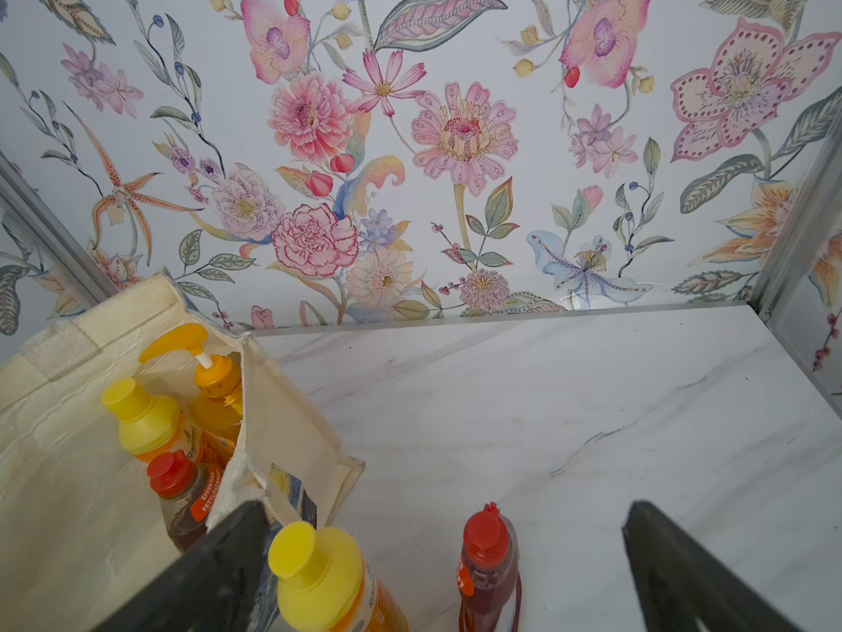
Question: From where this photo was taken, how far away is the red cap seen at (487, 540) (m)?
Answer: 0.233 m

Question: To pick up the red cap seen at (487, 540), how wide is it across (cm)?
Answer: 3.0 cm

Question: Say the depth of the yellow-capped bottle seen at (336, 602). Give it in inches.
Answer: 8.8 in

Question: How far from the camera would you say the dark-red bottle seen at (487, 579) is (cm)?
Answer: 24.5 cm

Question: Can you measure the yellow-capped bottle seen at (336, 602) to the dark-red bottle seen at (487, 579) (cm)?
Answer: 9.6 cm

